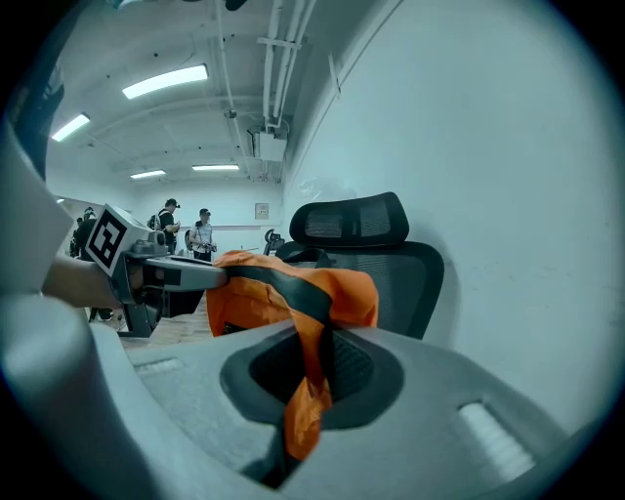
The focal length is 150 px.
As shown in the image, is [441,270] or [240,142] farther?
[240,142]

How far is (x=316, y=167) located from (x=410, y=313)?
4.875 ft

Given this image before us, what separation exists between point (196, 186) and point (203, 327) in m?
4.889

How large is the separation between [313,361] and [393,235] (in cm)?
35.0

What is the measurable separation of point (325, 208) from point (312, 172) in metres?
1.274

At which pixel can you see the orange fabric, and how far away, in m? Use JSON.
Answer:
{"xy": [310, 376], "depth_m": 0.091}

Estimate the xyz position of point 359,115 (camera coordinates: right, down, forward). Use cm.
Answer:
(25.1, -72.7, 64.0)

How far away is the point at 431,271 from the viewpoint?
0.312m

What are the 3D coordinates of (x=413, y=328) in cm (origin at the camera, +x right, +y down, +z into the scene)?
(25.4, 21.3, 30.6)

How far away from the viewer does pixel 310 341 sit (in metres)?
0.088

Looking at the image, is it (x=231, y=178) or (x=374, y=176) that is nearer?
(x=374, y=176)

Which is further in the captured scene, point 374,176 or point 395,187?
point 374,176

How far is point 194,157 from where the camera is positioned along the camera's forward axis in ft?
10.461

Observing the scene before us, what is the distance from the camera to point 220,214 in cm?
442.8

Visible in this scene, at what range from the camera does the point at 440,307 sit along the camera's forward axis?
0.326m

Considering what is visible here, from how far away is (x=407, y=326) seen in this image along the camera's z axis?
1.050 ft

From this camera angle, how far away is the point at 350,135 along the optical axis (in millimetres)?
765

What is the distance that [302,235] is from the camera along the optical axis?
50.5cm
